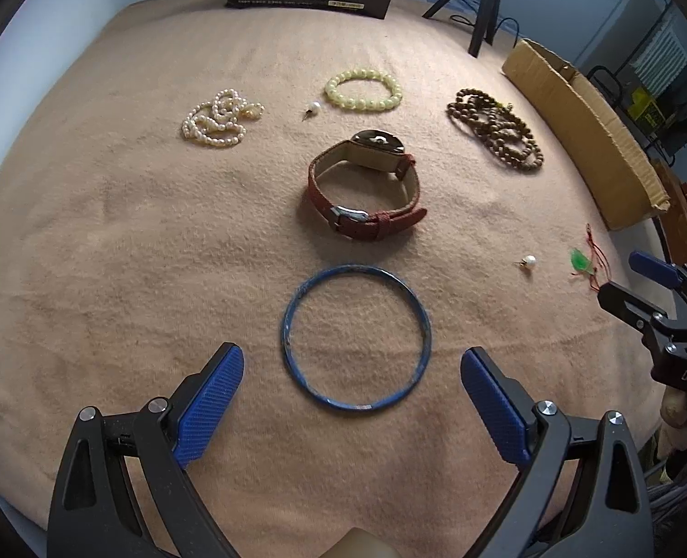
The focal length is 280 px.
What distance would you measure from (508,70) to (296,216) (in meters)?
0.348

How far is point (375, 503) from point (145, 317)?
14.5cm

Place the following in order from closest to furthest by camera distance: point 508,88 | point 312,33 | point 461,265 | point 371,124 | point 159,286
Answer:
point 159,286, point 461,265, point 371,124, point 312,33, point 508,88

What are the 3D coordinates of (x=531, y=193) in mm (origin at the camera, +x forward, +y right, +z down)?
(177, 146, -66)

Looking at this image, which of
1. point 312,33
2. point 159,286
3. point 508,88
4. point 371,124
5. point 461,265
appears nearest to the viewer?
point 159,286

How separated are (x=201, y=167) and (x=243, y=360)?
4.37 inches

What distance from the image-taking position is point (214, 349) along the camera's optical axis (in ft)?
0.382

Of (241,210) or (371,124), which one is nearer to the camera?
(241,210)

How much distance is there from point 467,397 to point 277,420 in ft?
0.309

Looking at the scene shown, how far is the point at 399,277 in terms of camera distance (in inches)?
5.48

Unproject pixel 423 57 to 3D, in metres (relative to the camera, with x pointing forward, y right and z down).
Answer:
(0.221, 0.084, -0.234)

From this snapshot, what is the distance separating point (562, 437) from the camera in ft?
0.170

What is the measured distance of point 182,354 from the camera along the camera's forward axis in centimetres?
11.3

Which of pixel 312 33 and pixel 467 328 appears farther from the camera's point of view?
pixel 312 33

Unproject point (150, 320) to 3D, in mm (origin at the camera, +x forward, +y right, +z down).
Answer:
(114, -95, 21)

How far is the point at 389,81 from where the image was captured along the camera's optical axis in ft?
0.611

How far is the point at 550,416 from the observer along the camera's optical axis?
61mm

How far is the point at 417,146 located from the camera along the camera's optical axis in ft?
0.555

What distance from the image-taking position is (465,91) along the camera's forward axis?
18.4cm

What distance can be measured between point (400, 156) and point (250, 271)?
0.324ft

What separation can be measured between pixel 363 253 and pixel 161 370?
116 millimetres

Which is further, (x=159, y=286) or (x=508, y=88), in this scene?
(x=508, y=88)

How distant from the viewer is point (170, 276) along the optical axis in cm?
12.2
